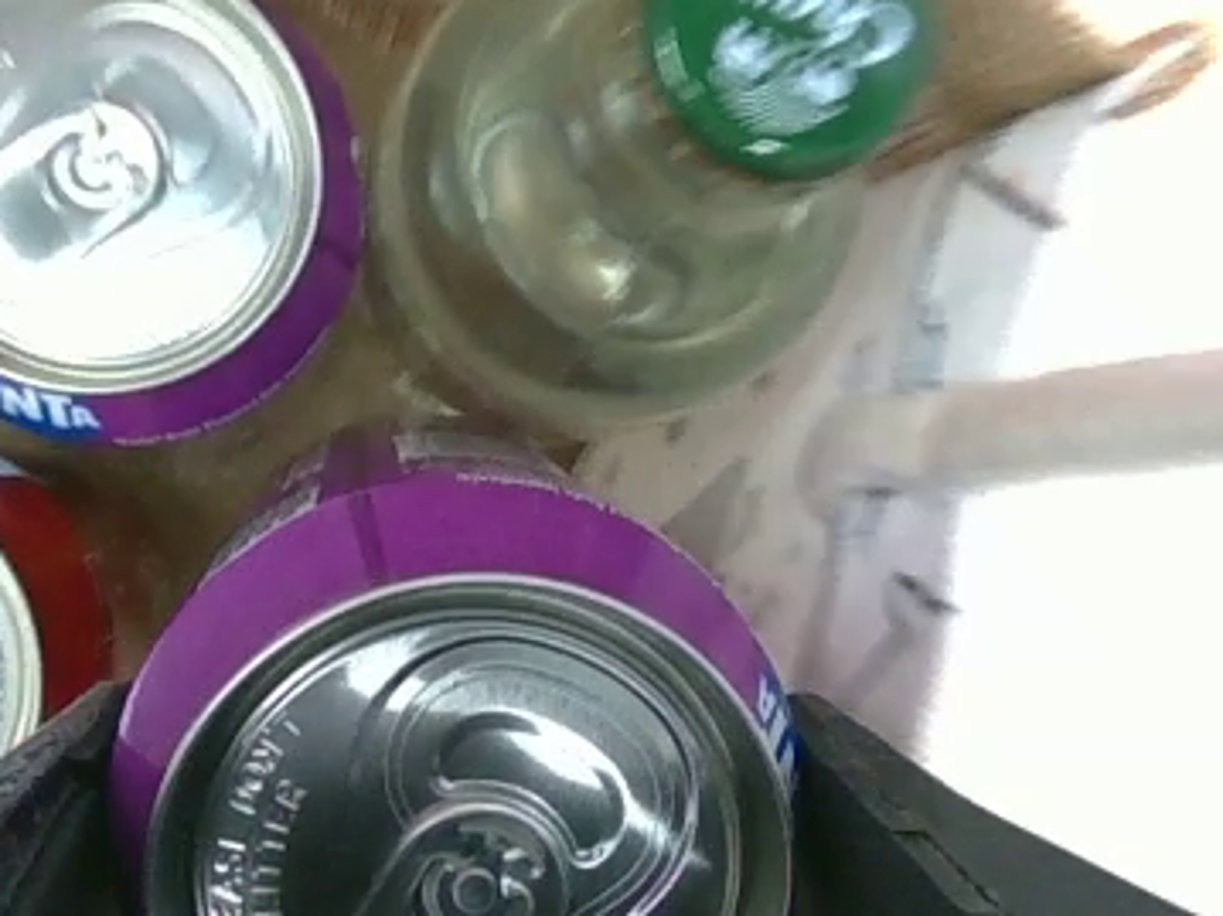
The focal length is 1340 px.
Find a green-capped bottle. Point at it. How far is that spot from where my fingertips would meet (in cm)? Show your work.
Where the fingertips would meet: at (473, 710), depth ≈ 14.9 cm
Green-capped bottle: at (618, 192), depth ≈ 14.0 cm
Ahead = object depth - fingertip depth = 14.0 - 14.9 = -0.9 cm
Right of the fingertips ≈ 1.5 cm
Down from the fingertips ≈ -5.6 cm
Distance = √(ahead² + right² + down²) = √((-0.9)² + 1.5² + (-5.6)²) = 5.9 cm
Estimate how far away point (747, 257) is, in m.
0.147
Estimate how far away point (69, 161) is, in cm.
15.7
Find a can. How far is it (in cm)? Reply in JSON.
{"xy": [458, 747], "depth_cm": 10.9}
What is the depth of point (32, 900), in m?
0.100
